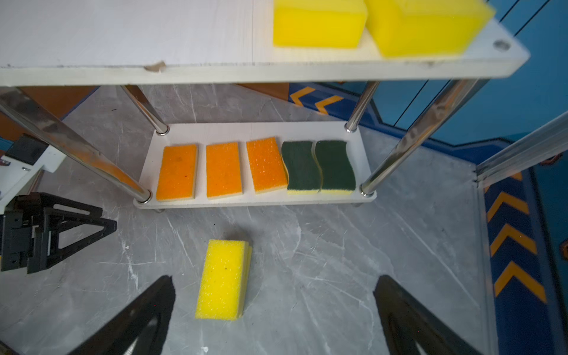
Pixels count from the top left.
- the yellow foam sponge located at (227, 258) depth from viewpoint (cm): 36.2
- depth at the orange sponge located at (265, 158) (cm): 43.0
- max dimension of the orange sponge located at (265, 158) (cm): 11.4
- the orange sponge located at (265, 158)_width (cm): 6.9
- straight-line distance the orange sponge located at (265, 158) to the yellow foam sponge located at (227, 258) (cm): 19.7
